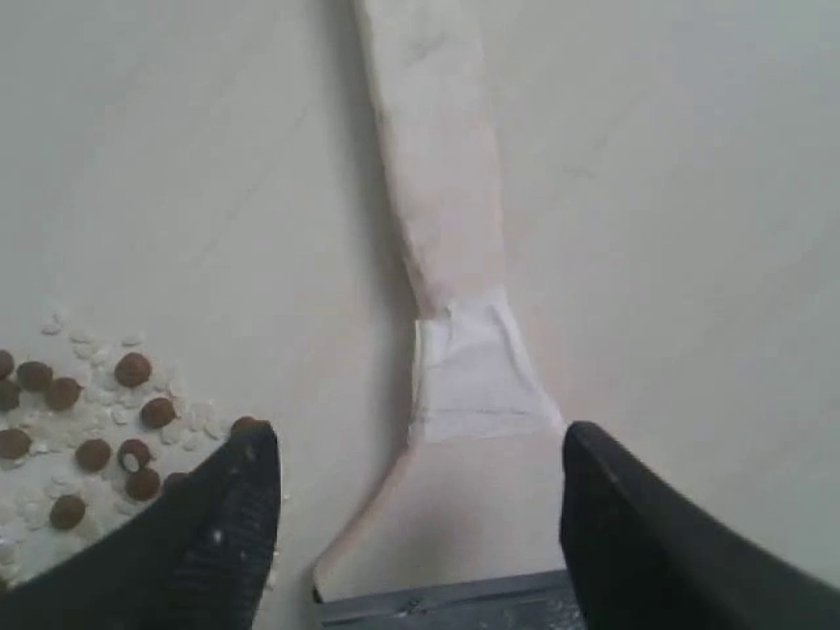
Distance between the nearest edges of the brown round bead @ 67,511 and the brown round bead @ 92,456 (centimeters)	0.9 centimeters
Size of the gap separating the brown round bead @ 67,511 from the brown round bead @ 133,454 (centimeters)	1.6 centimeters
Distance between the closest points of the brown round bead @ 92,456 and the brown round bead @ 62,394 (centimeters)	0.9 centimeters
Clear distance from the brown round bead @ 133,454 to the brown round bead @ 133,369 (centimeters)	1.4 centimeters
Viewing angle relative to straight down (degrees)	9°
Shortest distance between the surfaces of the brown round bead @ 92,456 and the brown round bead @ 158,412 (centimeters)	1.1 centimeters
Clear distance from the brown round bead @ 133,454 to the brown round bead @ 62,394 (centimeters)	1.6 centimeters
